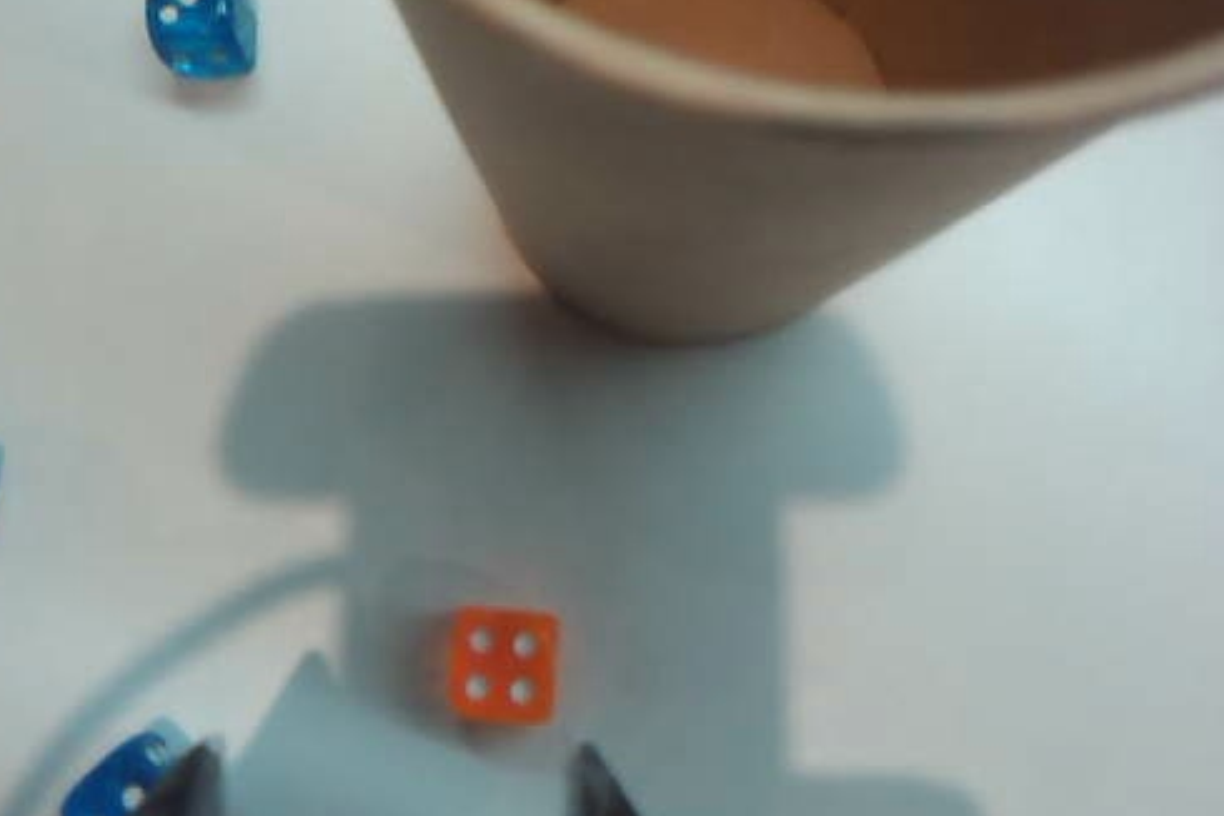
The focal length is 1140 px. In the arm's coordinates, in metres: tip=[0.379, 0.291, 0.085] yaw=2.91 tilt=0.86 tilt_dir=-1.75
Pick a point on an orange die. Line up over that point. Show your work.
Orange die: at (504, 662)
Spot straight below the gripper: (447, 722)
Gap right in the picture ≈ 0.008 m
Gap up in the picture ≈ 0.007 m
Picture right, in the arm's axes = (cos(yaw), sin(yaw)) = (cos(2.91), sin(2.91)) = (-0.973, 0.230)
Picture up, in the arm's axes = (-sin(yaw), cos(yaw)) = (-0.230, -0.973)
Move = gap right × picture right + gap up × picture up = 0.008 × (-0.973, 0.230) + 0.007 × (-0.230, -0.973) = (-0.009, -0.005) m
Goal = tip + move = (0.379, 0.291) + (-0.009, -0.005) = (0.370, 0.286) m
Distance to move = √((-0.009)² + (-0.005)²) = 0.010 m
Lined up before moving (within 0.02 m)? 0.010 < 0.02, so yes
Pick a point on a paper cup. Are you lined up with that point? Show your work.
Paper cup: at (737, 33)
Spot straight below the gripper: (447, 722)
Gap right in the picture ≈ 0.037 m
Gap up in the picture ≈ 0.087 m
Picture right, in the arm's axes = (cos(yaw), sin(yaw)) = (cos(2.91), sin(2.91)) = (-0.973, 0.230)
Picture up, in the arm's axes = (-sin(yaw), cos(yaw)) = (-0.230, -0.973)
Move = gap right × picture right + gap up × picture up = 0.037 × (-0.973, 0.230) + 0.087 × (-0.230, -0.973) = (-0.056, -0.076) m
Goal = tip + move = (0.379, 0.291) + (-0.056, -0.076) = (0.323, 0.215) m
Distance to move = √((-0.056)² + (-0.076)²) = 0.094 m
Lined up (within 0.02 m)? 0.094 ≥ 0.02, so no
